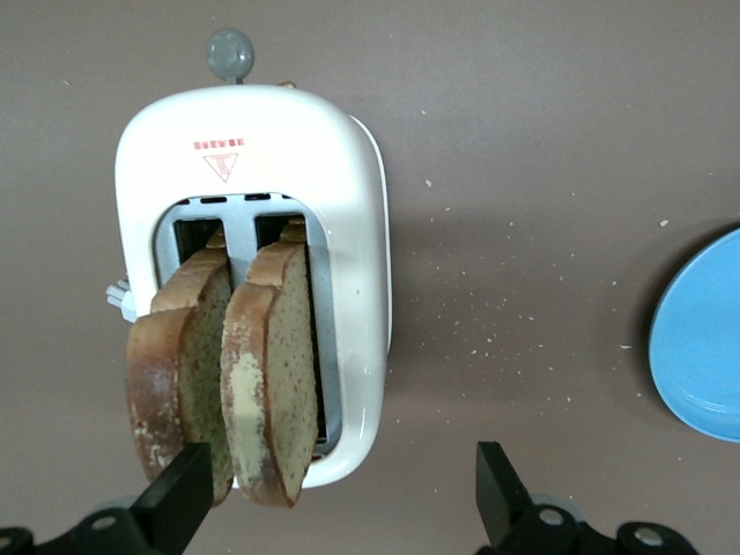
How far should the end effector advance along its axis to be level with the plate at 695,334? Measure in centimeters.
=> ~21.5 centimeters
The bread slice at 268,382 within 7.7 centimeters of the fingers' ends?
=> yes
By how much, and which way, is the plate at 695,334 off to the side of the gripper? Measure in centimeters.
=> right: 28.4 centimeters
